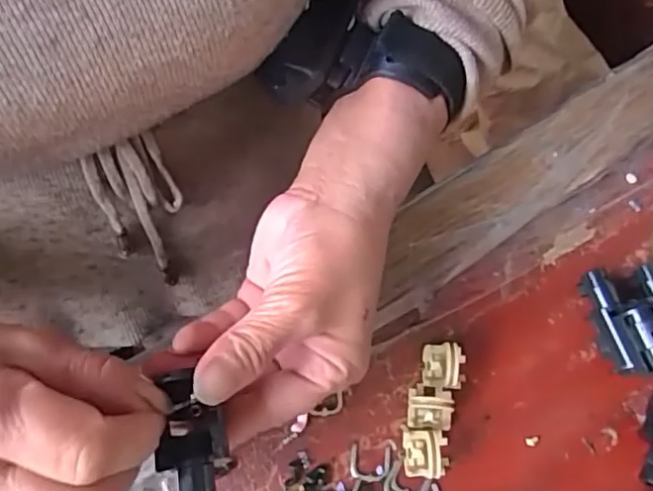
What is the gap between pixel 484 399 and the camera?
307 millimetres

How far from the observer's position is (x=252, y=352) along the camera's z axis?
0.728ft

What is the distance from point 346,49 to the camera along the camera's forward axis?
0.947 feet

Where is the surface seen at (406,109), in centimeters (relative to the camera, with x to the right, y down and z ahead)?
(3.5, -6.0, 26.5)

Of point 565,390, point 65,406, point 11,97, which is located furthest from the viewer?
point 565,390

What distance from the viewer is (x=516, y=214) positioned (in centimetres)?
32.3

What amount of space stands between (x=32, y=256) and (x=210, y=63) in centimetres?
15.2

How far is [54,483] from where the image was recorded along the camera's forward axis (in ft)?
0.58

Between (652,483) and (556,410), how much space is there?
5.1 centimetres

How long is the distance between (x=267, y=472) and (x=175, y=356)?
0.297 ft

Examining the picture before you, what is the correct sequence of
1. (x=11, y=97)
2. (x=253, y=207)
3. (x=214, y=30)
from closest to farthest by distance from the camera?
(x=11, y=97) < (x=214, y=30) < (x=253, y=207)

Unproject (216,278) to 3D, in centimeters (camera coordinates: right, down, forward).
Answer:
(-6.7, 2.0, 36.6)

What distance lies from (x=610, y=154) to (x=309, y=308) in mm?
215

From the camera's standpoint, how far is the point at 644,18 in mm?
807

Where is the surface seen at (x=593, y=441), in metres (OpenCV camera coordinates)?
(0.133, 0.098, 0.301)

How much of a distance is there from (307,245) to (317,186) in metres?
0.03

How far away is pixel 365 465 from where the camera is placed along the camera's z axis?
292 mm

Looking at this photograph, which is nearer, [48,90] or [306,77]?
[48,90]

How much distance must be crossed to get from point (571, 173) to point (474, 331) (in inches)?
4.03

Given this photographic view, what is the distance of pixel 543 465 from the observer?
29.5 centimetres

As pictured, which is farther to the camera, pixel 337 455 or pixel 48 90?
pixel 337 455

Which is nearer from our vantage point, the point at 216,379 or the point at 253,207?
the point at 216,379

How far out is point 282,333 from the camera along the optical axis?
0.734 ft
